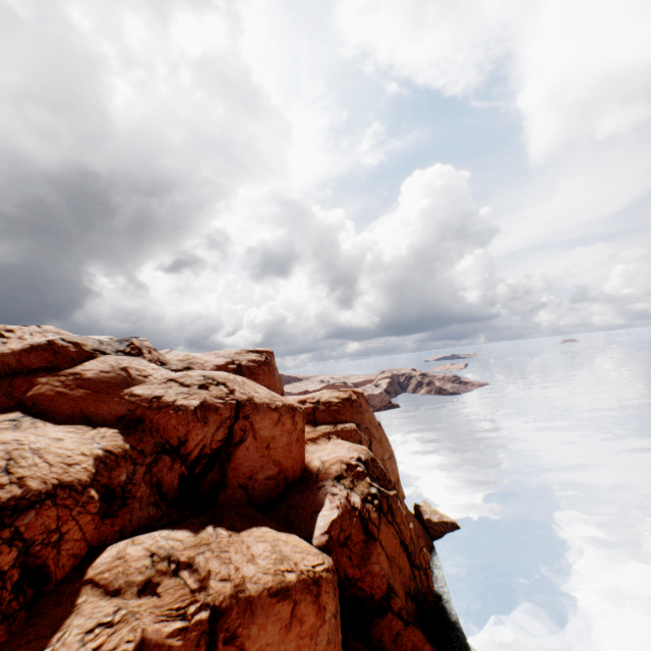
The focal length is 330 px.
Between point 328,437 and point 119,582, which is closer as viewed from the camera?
point 119,582

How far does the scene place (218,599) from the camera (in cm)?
1680

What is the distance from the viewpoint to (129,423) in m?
25.0

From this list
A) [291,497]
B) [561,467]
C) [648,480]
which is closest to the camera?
[291,497]

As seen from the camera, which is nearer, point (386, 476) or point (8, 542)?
point (8, 542)

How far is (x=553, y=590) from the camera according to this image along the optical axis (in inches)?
1292

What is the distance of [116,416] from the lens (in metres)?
25.0

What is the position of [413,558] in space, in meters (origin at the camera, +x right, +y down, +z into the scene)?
(8.61, 22.85, 31.86)

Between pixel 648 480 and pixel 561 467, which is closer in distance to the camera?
pixel 648 480

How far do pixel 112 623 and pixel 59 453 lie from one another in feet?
30.4

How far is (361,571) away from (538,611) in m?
19.9

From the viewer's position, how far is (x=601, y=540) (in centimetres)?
3891

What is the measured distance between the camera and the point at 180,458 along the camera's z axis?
25.3 m

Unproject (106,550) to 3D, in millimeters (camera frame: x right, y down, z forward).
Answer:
(-12122, 12459, 18000)

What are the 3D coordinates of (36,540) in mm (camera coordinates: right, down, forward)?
(-13489, 10028, 15172)

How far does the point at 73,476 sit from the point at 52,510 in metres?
1.91

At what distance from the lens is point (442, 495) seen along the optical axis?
2154 inches

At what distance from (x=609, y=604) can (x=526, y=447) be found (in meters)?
43.7

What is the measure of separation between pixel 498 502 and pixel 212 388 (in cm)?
4740

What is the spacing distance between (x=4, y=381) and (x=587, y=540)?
2425 inches

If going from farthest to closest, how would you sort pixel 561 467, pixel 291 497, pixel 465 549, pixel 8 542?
1. pixel 561 467
2. pixel 465 549
3. pixel 291 497
4. pixel 8 542

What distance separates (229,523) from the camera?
22.1 meters

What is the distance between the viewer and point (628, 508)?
44.4 metres
